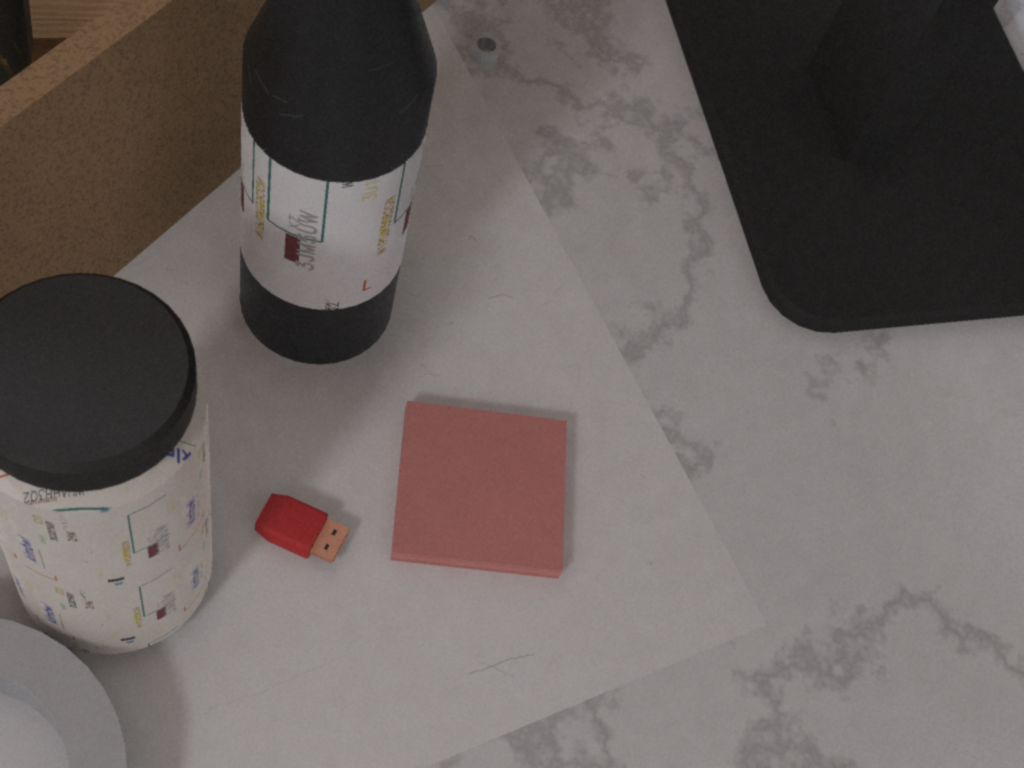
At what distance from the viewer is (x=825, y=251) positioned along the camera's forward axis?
58.5 cm

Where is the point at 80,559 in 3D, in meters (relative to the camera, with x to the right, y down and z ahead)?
(-0.120, 0.049, 0.379)

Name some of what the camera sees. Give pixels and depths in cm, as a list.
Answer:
- tile (481,491): 50.3 cm
- jar (102,462): 33.9 cm

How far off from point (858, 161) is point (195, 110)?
29.5cm

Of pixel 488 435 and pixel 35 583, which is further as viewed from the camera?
pixel 488 435

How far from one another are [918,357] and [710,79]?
0.16 metres

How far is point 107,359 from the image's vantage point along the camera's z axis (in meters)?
0.35

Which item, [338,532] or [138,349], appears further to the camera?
[338,532]

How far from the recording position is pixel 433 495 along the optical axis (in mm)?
499

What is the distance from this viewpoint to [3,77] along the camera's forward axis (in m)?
0.49

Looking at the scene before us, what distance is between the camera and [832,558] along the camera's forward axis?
525mm

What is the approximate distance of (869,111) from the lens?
1.925 ft

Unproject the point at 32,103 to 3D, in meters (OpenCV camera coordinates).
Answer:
(-0.146, -0.085, 0.415)

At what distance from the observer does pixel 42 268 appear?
48.0 centimetres

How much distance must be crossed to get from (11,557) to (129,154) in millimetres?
155

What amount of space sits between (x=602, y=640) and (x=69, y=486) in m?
0.22

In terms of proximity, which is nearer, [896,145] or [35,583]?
[35,583]

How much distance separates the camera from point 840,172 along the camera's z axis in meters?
0.61
